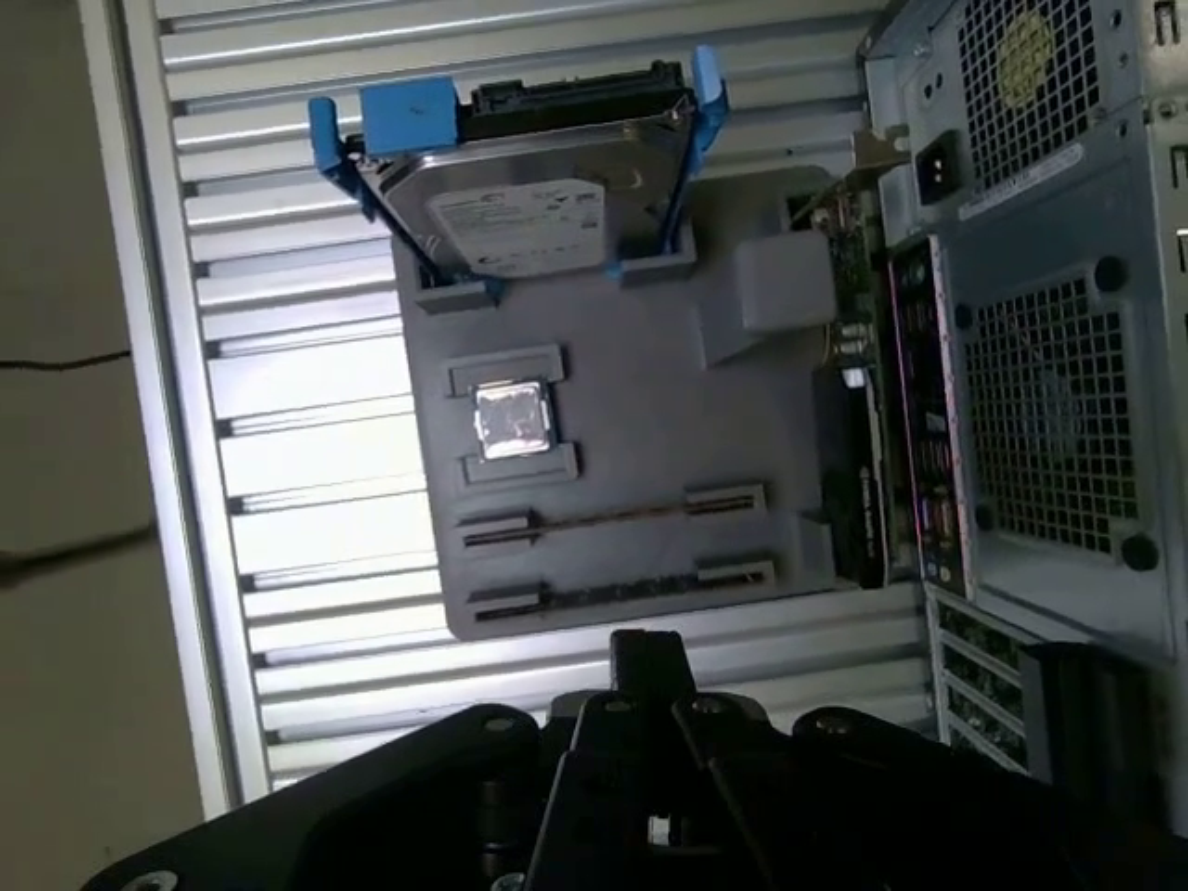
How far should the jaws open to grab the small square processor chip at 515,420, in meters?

approximately 0.037 m

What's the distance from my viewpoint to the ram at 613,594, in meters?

approximately 0.360 m

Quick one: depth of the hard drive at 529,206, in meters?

approximately 0.255 m

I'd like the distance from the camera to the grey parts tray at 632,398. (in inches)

approximately 14.0 in

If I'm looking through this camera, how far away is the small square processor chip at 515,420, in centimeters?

approximately 34.6 cm

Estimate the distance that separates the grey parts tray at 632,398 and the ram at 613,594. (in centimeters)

approximately 9.7 cm

